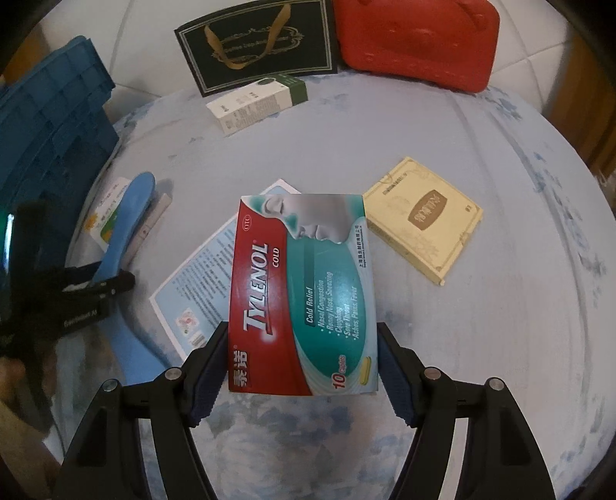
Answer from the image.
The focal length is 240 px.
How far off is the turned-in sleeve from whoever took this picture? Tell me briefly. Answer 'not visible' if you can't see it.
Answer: not visible
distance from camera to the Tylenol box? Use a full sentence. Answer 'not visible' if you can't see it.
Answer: In camera coordinates, the Tylenol box has a depth of 0.106 m.
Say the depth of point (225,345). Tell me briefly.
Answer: The scene depth at point (225,345) is 0.095 m.
